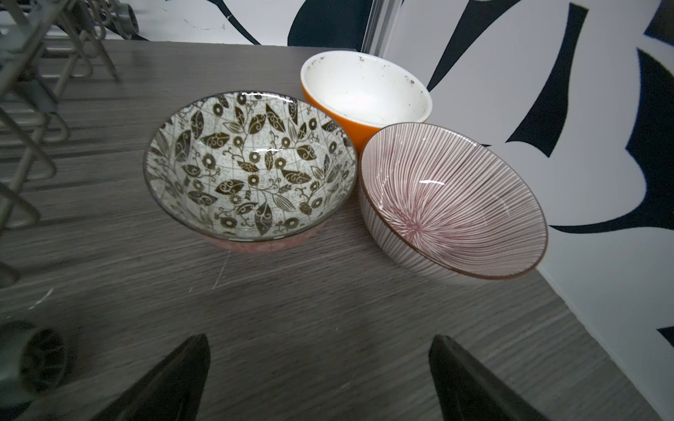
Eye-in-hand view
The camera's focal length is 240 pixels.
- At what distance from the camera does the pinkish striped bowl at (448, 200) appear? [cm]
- 18.4 centimeters
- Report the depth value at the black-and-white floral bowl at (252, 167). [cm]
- 18.6 centimeters
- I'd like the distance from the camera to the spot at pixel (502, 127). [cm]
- 26.5 centimeters
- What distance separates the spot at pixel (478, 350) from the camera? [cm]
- 14.8 centimeters
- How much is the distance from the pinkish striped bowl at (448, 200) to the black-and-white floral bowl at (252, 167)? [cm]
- 15.5 centimeters
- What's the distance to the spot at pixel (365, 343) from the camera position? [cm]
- 14.0 centimeters
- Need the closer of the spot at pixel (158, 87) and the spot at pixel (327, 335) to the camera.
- the spot at pixel (327, 335)
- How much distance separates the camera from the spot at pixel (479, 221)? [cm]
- 16.9 centimeters
